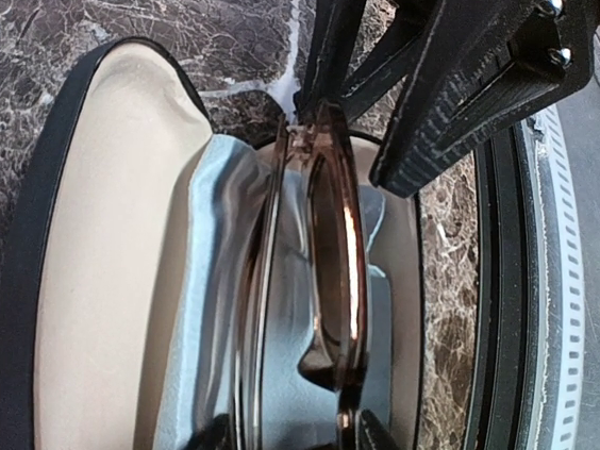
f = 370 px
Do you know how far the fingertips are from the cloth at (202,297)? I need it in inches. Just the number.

2

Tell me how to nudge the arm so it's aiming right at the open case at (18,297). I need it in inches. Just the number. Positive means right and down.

-2, -2

